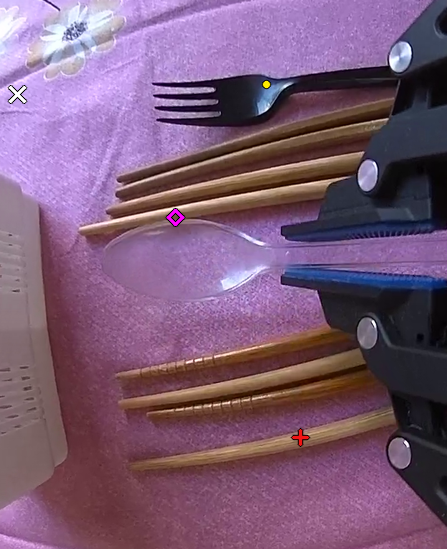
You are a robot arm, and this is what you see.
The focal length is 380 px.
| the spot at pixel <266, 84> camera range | 15 cm |
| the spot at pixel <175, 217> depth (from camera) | 15 cm |
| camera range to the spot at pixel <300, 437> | 14 cm |
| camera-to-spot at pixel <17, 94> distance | 18 cm |
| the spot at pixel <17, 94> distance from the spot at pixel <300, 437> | 22 cm |
